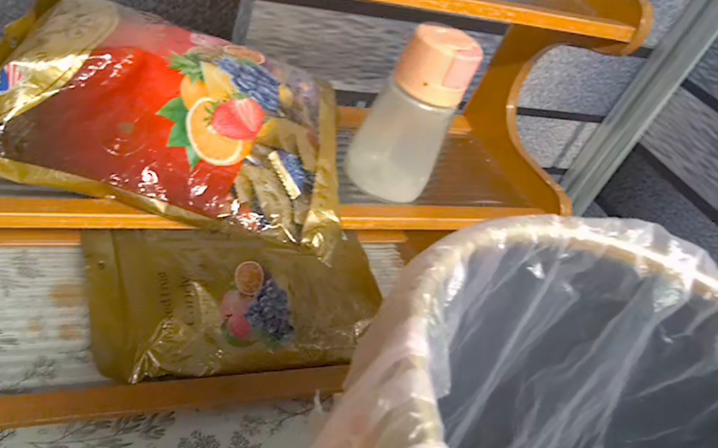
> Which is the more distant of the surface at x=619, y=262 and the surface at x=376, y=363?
The surface at x=619, y=262.
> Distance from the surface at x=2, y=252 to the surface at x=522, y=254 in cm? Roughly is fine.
42cm.
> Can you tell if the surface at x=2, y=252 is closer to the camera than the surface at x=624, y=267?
No.
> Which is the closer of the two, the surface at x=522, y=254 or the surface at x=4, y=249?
The surface at x=522, y=254.
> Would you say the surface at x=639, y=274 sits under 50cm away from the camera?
Yes.
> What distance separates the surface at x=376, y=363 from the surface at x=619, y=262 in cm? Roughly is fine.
14cm.
